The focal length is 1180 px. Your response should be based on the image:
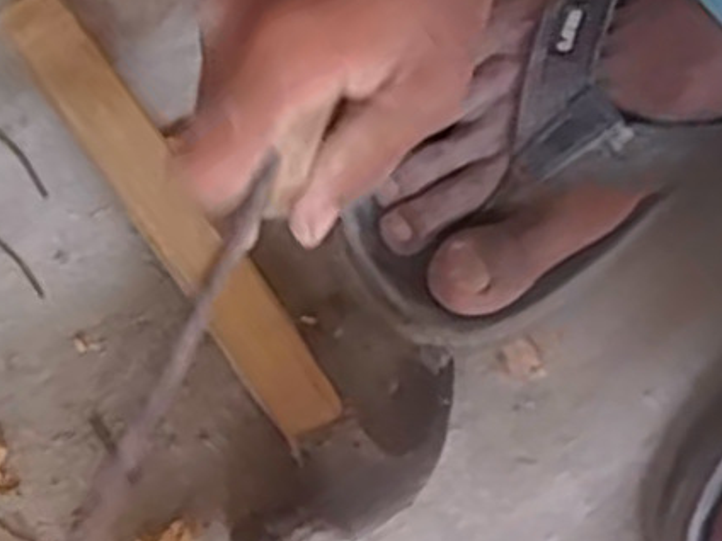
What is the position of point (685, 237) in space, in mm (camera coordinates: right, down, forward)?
(126, -12, 493)

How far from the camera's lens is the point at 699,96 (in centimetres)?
44.2

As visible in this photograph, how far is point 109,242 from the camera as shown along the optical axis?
45.6 cm

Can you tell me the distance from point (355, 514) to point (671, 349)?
147 millimetres

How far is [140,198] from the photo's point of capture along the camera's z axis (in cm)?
44.2

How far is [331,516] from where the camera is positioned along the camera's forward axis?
0.41 m

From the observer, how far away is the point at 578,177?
446 mm

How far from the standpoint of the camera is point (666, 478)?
1.492 ft

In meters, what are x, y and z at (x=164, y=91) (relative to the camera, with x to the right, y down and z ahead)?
(-0.081, -0.074, 0.484)

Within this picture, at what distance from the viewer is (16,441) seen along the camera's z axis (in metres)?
0.42

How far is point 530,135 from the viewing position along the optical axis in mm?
450

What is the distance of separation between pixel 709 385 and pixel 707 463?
0.04 m

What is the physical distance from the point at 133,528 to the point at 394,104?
0.18 m

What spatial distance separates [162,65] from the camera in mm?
488

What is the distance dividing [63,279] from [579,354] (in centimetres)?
20.0

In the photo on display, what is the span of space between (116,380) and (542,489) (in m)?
0.16

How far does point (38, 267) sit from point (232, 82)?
16.5 centimetres

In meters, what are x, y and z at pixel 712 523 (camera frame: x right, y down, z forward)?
(0.121, 0.089, 0.432)
